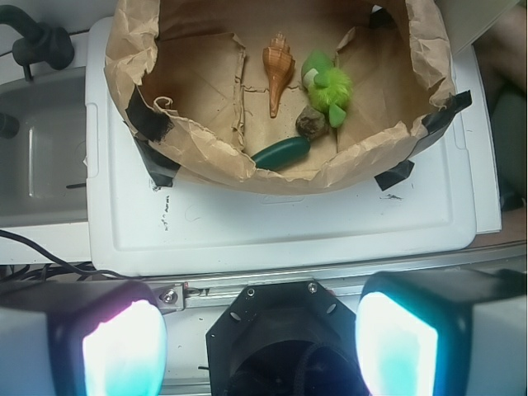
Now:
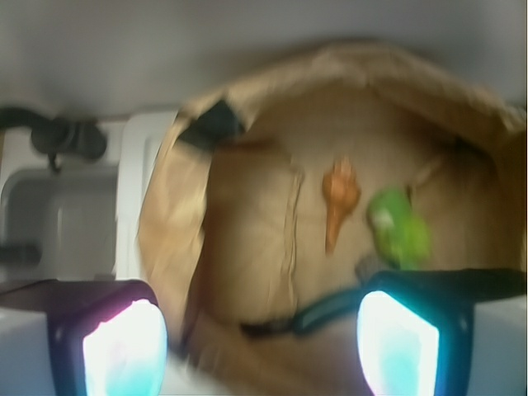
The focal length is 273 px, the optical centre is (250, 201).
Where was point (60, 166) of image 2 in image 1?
[35, 75]
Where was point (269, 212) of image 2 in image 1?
[219, 85]
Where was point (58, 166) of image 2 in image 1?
[33, 75]
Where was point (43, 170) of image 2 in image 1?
[20, 79]
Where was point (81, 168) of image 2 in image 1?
[53, 74]
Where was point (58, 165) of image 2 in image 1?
[32, 74]
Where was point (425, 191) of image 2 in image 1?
[348, 60]
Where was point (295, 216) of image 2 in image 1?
[242, 87]
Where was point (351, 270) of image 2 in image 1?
[292, 126]
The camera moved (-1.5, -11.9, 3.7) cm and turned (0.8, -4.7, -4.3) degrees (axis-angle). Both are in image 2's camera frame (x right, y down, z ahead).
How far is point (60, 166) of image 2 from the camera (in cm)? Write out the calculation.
Match in image 1: (35, 75)
Lens distortion: too large to triangulate
Depth by eye ≈ 26.3 cm
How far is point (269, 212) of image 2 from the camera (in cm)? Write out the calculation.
Match in image 1: (219, 85)
Lens distortion: small
Corrected for the turn = (219, 85) rotated by (-0.8, 4.7, 4.3) degrees = (250, 89)
Parallax in y = 89 - 212 = -123 px
Pixels from centre = 89 - 201 = -112 px
Depth = (focal length · move down - pixels from centre · move ahead) / parallax = (273 · (-11.9) - (-112) · 3.7) / (-123) = (-3248.7 - (-414.4)) / (-123) = -2834.3 / (-123) = 23.0 cm
